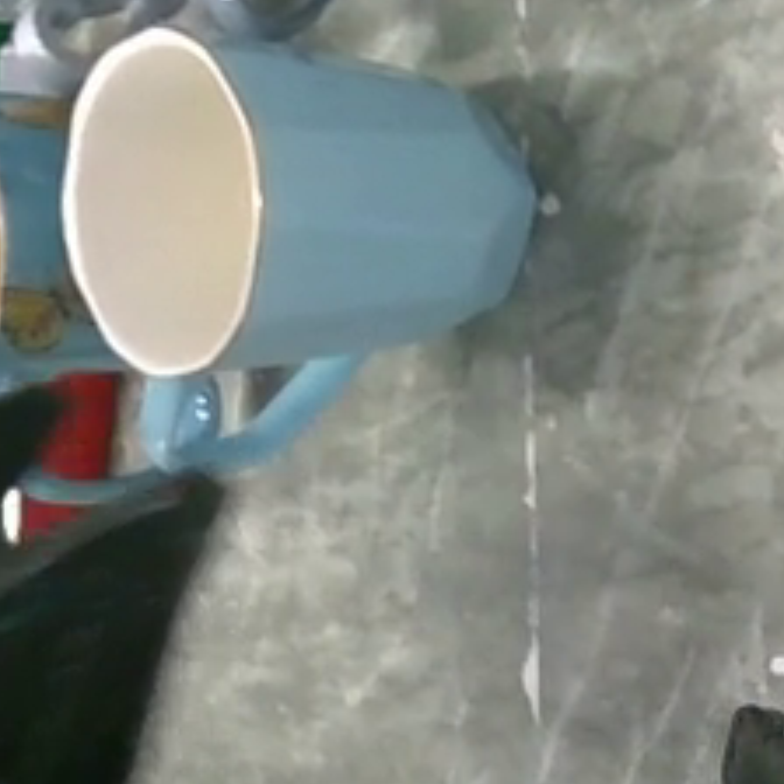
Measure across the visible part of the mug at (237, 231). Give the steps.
Actual size ≈ 12.0 cm
Opposite edges: (85, 297), (494, 122)
Size in the image = √((494 − 85)² + (297 − 122)²) = 445 px
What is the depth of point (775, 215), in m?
0.339
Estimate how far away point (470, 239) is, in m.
0.367
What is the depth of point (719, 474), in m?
0.363
